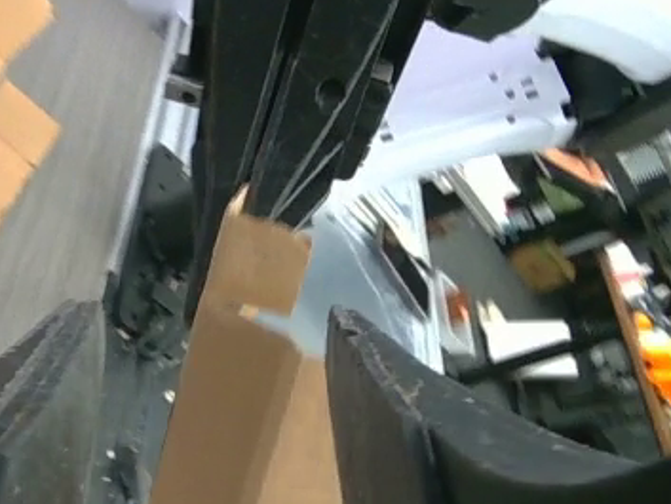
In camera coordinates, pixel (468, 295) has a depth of 3.794 m.
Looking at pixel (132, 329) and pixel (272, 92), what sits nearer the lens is pixel (272, 92).
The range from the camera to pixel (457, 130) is 0.534 m.
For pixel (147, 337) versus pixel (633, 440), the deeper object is pixel (633, 440).
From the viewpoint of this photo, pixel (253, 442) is 0.181 m away.
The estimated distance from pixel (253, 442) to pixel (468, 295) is 3.677 m.
